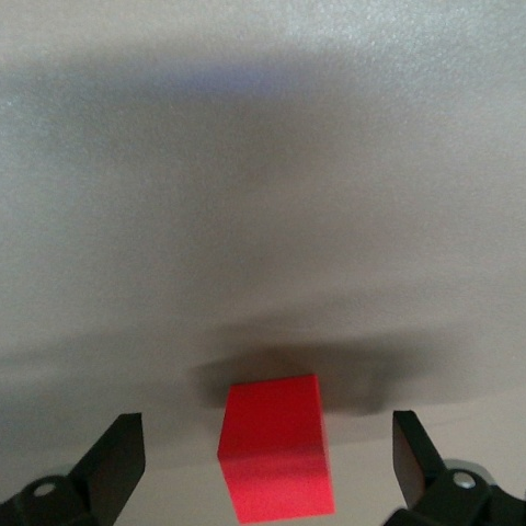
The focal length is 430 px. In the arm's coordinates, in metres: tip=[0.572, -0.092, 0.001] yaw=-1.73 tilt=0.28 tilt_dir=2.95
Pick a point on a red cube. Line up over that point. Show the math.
Red cube: pixel (273, 448)
Going straight down, the gripper lands at: (268, 419)
Gap right in the picture ~ 0.003 m
Gap up in the picture ~ 0.013 m, after correcting for the viewing angle (in raw pixels, the point is below the landing spot)
Picture right, in the arm's axes = (cos(yaw), sin(yaw)) = (cos(-1.73), sin(-1.73)) = (-0.159, -0.987)
Picture up, in the arm's axes = (-sin(yaw), cos(yaw)) = (0.987, -0.159)
Move = gap right * picture right + gap up * picture up = 0.003 * (-0.159, -0.987) + 0.013 * (0.987, -0.159) = (0.012, -0.005) m
New position = tip + move = (0.572, -0.092) + (0.012, -0.005) = (0.584, -0.097) m
Length of the move = sqrt(0.012**2 + (-0.005)**2) = 0.013 m
Lined up to begin with (within 0.02 m)? 0.013 < 0.02, so yes
